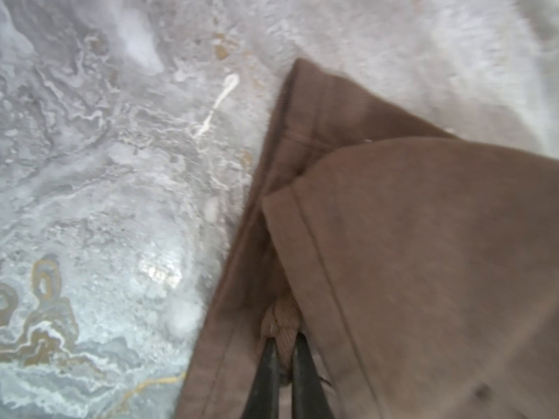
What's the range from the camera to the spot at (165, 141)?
Around 0.099 meters.
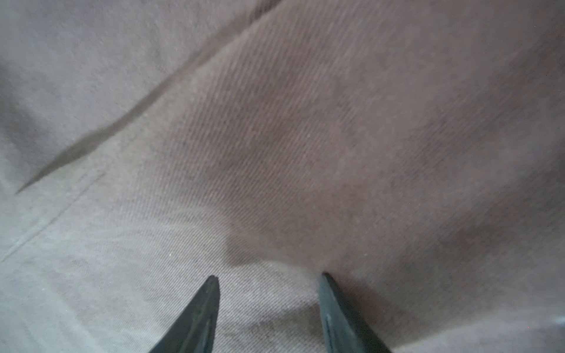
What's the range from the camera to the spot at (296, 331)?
Around 0.108 meters.
